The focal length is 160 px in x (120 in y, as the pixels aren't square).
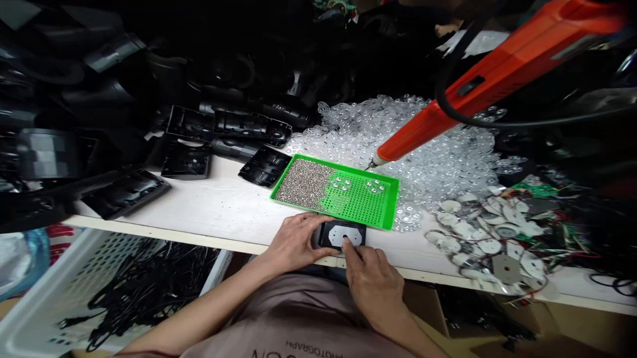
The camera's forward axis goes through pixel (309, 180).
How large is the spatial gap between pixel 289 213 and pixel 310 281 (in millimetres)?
204

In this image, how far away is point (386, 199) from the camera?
35.6 centimetres

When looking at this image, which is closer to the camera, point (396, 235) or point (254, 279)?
point (254, 279)

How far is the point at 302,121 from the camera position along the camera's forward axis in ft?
1.248

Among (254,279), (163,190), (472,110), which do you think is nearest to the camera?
(472,110)

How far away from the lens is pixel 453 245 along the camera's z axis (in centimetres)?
30.8

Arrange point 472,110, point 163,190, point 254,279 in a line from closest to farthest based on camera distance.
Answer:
point 472,110
point 254,279
point 163,190

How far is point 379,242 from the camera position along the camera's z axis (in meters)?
0.329

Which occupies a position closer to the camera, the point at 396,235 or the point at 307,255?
the point at 307,255

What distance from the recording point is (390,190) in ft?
1.191

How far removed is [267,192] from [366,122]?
313 mm

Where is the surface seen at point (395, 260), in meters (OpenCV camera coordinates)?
(0.171, 0.210, 0.315)

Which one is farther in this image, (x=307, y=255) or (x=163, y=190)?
(x=163, y=190)

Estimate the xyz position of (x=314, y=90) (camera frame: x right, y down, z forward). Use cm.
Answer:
(1.3, -28.0, 37.0)

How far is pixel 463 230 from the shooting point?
1.043 ft

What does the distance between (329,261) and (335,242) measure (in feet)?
0.184

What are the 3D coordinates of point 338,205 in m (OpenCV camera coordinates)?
(0.062, 0.068, 0.338)

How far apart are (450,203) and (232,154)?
0.489 metres

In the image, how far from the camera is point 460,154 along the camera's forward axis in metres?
0.370

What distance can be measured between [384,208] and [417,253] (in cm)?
13.3

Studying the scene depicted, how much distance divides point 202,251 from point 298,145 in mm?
655

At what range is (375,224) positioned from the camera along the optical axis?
0.327 meters

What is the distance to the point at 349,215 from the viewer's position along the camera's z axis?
0.330m
